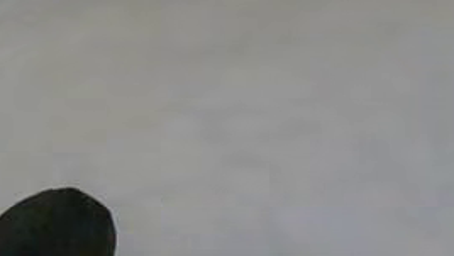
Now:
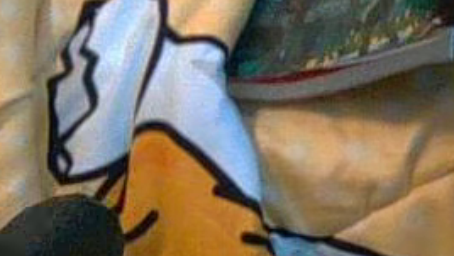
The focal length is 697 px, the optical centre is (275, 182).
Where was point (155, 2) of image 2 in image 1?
out of view
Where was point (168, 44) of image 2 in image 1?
out of view
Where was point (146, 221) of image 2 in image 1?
out of view
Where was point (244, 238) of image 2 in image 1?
out of view
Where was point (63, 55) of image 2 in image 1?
out of view
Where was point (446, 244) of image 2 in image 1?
out of view
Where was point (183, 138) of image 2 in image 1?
out of view
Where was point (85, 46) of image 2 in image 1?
out of view
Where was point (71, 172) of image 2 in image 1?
out of view
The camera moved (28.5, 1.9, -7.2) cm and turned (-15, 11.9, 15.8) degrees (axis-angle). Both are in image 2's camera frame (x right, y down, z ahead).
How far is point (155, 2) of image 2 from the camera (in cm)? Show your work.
Match in image 1: out of view, so can't triangulate
Depth ≈ 39.2 cm
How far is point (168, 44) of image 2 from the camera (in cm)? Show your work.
Match in image 1: out of view, so can't triangulate
Depth ≈ 37.1 cm
